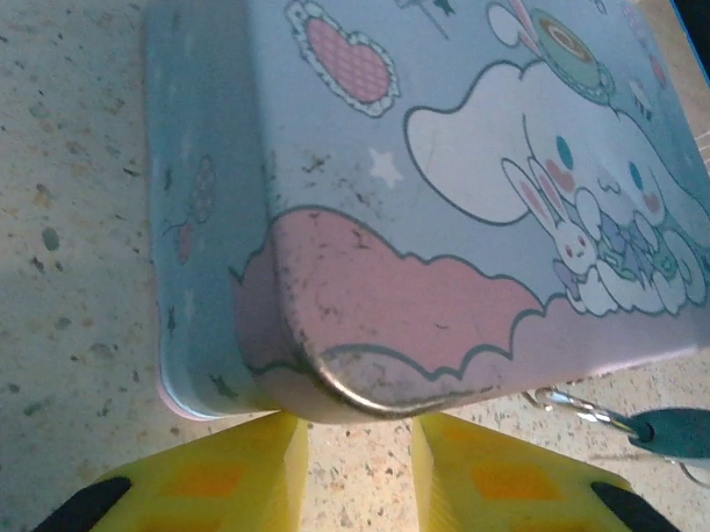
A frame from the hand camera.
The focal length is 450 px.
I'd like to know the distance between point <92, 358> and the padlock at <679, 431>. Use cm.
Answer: About 13.7cm.
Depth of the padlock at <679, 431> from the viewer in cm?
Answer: About 10.5cm.
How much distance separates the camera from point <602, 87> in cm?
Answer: About 12.3cm.
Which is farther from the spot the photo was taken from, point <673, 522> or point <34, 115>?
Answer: Point <673, 522>.
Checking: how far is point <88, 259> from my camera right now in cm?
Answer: About 10.7cm.
